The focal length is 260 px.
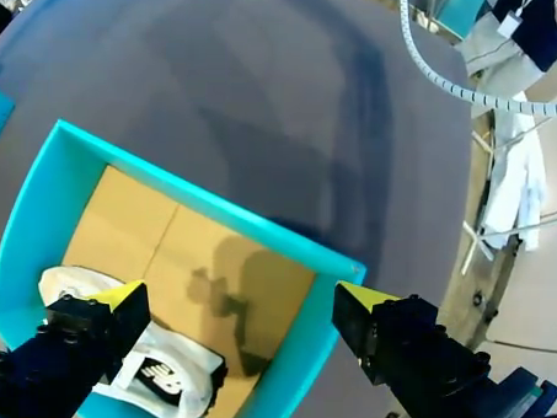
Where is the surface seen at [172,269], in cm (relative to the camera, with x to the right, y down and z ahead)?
(-14.2, 8.6, 32.9)

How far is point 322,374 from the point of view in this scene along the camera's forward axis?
12.63 inches

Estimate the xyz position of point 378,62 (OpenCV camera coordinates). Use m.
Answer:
(0.213, -0.288, 0.440)

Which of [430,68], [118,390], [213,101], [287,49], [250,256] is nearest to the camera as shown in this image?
[118,390]

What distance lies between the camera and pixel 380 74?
43.2cm

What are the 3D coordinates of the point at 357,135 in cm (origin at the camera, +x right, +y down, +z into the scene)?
(13.0, -11.5, 39.7)

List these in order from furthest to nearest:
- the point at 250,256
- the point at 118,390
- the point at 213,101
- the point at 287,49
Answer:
the point at 287,49, the point at 213,101, the point at 250,256, the point at 118,390

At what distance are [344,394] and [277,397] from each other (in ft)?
0.556

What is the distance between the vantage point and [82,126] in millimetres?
359

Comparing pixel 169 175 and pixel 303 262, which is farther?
pixel 303 262

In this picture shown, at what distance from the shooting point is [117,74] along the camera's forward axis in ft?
1.265

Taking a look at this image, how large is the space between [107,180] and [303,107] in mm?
337

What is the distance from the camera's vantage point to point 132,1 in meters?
0.434

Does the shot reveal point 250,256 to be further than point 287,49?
No

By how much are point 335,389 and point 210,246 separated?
288mm

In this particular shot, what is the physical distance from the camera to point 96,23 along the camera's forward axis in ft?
1.357

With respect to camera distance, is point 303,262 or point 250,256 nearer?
point 303,262

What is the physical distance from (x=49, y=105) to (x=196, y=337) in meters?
0.548

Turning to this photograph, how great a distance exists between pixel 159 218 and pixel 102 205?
102 millimetres

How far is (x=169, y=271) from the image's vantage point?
1.075 feet

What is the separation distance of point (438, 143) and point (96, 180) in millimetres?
601

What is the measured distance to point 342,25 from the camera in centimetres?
45.5

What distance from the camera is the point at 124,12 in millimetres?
424
